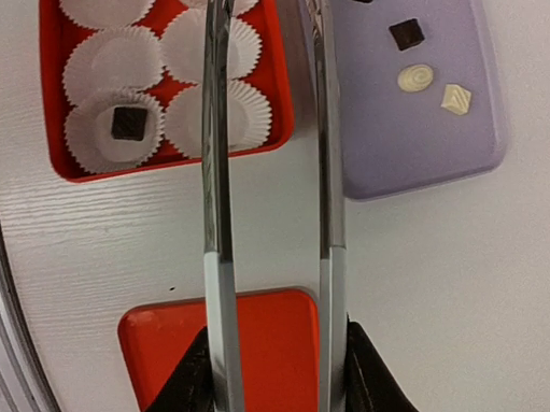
Which gripper side, left or right, should face away from the dark chocolate located at (408, 33) for a sideways push, as the camera sees it?
left
Suppose the dark chocolate located at (408, 33) were carried across to the other side of the gripper. Would the gripper then be to the left of it, as the camera sees it?
no
